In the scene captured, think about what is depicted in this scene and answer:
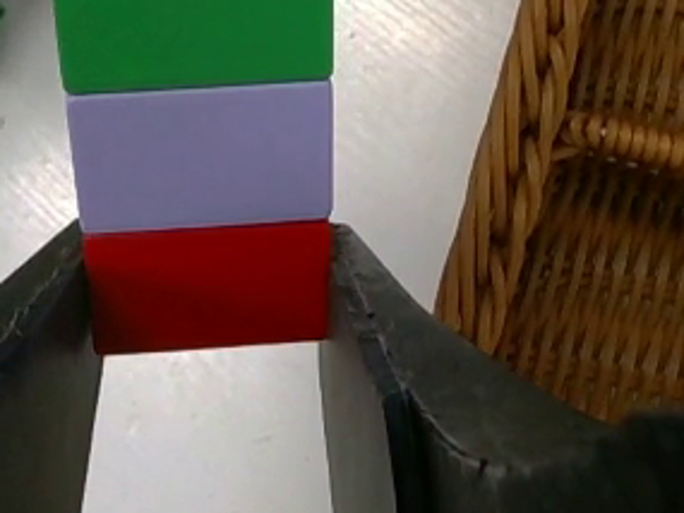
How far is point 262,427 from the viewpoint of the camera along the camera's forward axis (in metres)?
0.30

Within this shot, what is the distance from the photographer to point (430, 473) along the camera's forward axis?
5.6 cm

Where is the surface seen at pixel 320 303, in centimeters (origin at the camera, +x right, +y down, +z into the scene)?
(-0.3, 0.6, 13.3)

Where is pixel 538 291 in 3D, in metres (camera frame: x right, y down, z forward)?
(0.055, 0.009, 0.278)

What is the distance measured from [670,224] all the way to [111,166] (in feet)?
0.65

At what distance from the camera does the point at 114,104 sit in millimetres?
112

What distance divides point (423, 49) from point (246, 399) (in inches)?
4.77

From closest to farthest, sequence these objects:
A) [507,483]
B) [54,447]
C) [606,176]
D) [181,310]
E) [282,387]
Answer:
[507,483] < [54,447] < [181,310] < [606,176] < [282,387]

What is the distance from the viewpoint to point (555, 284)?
0.905 feet

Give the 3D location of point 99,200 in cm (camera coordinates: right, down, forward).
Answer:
(-3.1, -0.7, 12.0)

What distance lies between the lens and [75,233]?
0.13 meters

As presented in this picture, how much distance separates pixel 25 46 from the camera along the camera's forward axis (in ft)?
0.99

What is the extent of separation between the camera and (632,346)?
27.5 centimetres

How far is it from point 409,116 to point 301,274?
0.546 ft

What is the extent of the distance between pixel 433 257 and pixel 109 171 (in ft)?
0.59

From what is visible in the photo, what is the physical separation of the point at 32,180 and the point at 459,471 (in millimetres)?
281

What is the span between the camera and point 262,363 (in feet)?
0.98

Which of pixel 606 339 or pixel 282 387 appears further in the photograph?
pixel 282 387

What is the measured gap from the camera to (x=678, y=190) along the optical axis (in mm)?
271

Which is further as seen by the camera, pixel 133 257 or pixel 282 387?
pixel 282 387

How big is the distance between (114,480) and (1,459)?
230mm

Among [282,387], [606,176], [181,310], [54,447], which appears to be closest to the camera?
[54,447]

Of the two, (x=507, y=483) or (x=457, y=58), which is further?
(x=457, y=58)
